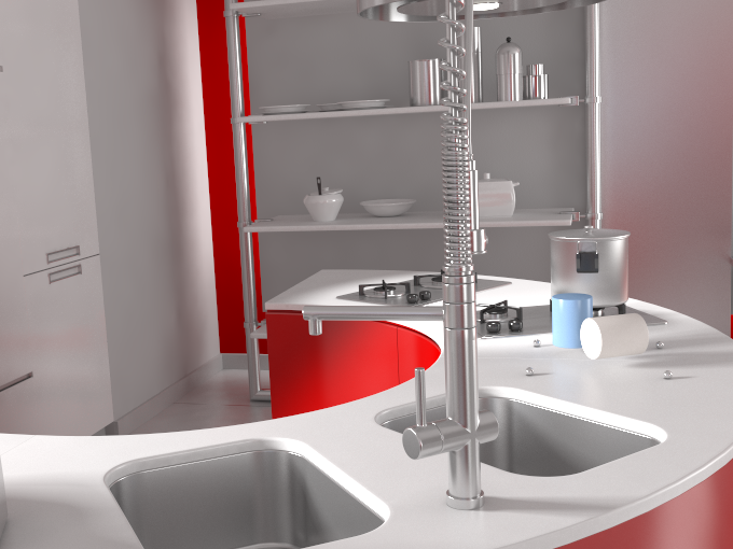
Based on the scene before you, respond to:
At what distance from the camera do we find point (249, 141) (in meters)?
5.29

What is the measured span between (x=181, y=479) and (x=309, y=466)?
204mm

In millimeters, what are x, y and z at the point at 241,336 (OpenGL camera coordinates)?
(-720, -358, -5492)

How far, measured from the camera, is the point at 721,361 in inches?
74.9

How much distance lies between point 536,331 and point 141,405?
2.80 metres

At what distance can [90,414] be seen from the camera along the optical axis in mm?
4081

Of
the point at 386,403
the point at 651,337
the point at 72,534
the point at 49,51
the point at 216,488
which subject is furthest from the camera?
the point at 49,51

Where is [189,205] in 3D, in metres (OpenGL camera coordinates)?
(-0.96, 0.38, -5.12)

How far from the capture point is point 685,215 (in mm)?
4490

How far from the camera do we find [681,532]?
1319 millimetres

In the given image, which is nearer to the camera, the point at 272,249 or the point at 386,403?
the point at 386,403

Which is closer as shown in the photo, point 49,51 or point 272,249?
point 49,51

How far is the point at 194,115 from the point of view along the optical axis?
5202mm

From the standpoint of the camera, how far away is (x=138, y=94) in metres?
4.55

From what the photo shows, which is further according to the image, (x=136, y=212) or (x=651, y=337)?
(x=136, y=212)

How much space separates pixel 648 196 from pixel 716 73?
607 mm

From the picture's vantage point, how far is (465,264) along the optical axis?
1185 millimetres

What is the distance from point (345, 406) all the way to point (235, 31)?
3242 mm

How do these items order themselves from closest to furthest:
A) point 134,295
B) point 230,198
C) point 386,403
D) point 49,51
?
point 386,403, point 49,51, point 134,295, point 230,198

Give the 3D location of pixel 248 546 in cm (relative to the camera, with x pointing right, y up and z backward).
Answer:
(-19, -44, -154)

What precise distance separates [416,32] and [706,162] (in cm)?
148

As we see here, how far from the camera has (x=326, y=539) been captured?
4.72ft

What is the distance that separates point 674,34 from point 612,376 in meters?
2.99
